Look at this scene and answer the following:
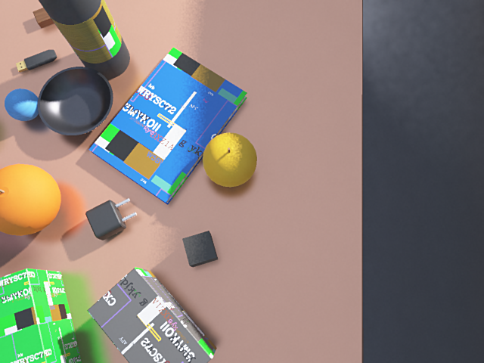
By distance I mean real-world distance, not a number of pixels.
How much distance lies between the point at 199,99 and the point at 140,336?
28.4 centimetres

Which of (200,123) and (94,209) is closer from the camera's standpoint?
(94,209)

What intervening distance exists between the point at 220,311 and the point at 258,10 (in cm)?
40.1

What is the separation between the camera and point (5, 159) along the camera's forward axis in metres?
0.51

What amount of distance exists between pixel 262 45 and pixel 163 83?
5.67 inches

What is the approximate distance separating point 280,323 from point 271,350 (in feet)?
0.10

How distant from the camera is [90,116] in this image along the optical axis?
0.52 m

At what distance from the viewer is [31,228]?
44.3cm

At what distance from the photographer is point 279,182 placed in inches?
19.83

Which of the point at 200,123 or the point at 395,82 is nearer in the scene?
the point at 200,123

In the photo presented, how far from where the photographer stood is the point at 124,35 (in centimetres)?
55.8

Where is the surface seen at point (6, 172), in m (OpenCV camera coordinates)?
(-0.251, -0.010, 0.437)

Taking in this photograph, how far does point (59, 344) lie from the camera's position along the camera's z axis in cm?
41.4

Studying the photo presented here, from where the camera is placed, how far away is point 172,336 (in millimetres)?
390

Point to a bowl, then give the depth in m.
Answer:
(75, 100), 0.528 m

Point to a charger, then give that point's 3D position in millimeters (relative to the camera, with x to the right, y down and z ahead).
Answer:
(107,218), at (-153, 43, 467)

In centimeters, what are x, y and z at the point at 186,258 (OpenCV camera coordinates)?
(-6.5, 9.0, 48.0)

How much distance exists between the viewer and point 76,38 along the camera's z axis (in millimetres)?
453

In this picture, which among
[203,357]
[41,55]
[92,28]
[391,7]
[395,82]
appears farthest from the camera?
[391,7]
